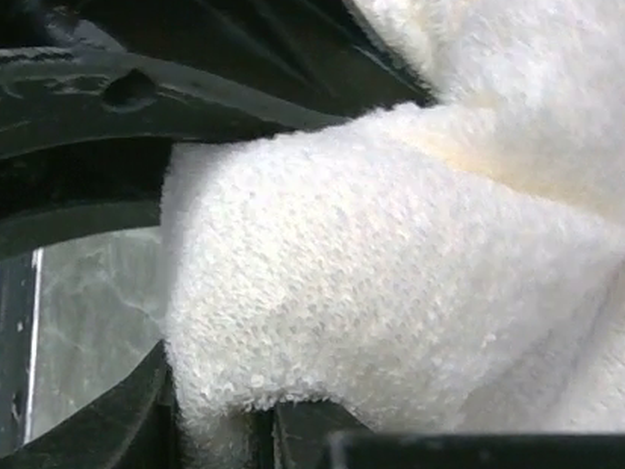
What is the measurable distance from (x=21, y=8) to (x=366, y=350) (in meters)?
0.076

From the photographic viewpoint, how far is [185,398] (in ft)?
0.325

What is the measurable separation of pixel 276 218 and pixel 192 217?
0.016m

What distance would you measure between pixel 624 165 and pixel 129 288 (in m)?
0.199

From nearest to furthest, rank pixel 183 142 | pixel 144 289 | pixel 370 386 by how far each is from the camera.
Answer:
1. pixel 370 386
2. pixel 183 142
3. pixel 144 289

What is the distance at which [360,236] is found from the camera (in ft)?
0.342

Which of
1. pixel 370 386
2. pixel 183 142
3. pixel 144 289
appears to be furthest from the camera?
pixel 144 289

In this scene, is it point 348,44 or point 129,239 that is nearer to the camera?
point 348,44

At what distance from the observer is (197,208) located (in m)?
0.113

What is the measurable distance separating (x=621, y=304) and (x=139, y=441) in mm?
99

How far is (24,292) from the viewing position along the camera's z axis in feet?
1.119

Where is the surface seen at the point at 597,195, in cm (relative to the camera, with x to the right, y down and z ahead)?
(5.0, -0.7, 12.0)

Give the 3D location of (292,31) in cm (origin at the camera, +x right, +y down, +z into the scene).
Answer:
(-0.4, -3.9, 13.0)

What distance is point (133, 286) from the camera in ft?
0.868

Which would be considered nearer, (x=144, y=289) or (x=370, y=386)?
(x=370, y=386)

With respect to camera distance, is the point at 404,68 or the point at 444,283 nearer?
the point at 444,283

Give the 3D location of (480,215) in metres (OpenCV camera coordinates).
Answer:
(0.026, -0.003, 0.106)

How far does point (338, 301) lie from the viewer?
10.1 centimetres

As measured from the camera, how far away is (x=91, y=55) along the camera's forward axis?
0.328 feet

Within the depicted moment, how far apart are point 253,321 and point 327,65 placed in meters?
0.055

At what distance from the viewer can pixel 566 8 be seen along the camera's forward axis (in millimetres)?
118

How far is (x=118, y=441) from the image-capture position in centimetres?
7.9
